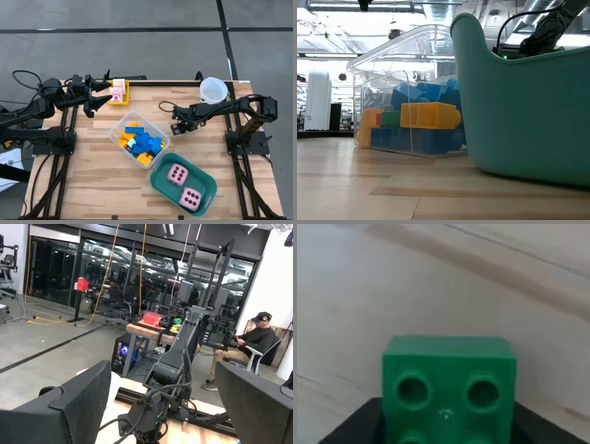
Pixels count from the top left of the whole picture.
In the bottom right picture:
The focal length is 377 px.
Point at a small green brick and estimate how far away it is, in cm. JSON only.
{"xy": [448, 406], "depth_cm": 8.8}
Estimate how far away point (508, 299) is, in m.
0.099
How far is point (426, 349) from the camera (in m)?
0.091
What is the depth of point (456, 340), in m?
0.099
